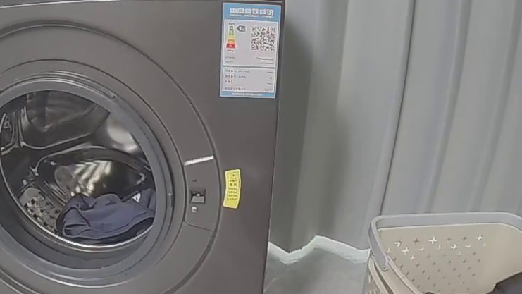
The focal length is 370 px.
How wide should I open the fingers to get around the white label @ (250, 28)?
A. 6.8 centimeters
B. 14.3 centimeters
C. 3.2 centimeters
A. 6.8 centimeters
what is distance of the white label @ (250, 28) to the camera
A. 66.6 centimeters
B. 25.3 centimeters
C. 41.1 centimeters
C. 41.1 centimeters
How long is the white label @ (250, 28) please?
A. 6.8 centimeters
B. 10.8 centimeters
B. 10.8 centimeters
